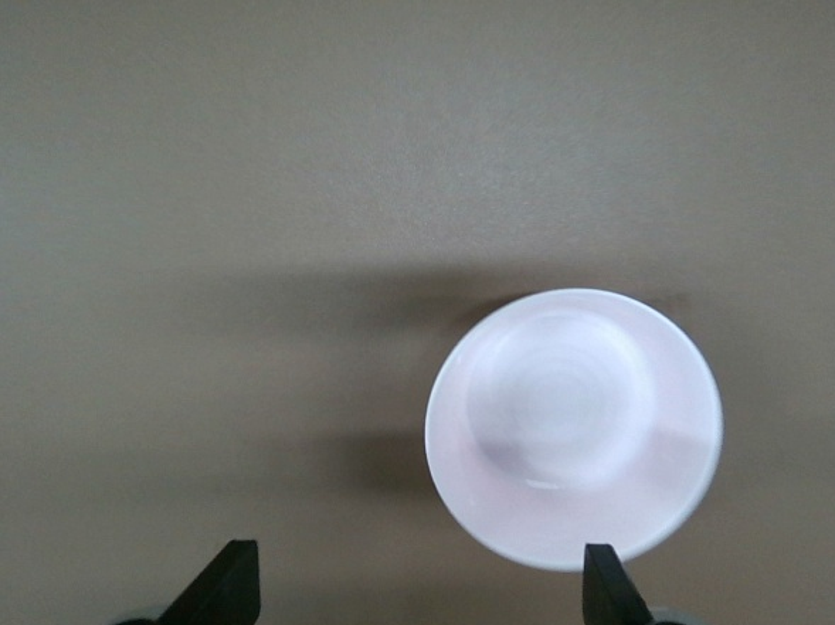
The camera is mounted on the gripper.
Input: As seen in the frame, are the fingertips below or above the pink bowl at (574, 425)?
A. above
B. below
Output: B.
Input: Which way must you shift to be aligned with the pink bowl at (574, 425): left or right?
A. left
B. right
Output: B.
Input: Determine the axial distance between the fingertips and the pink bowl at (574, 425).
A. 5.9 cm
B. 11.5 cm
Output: B.
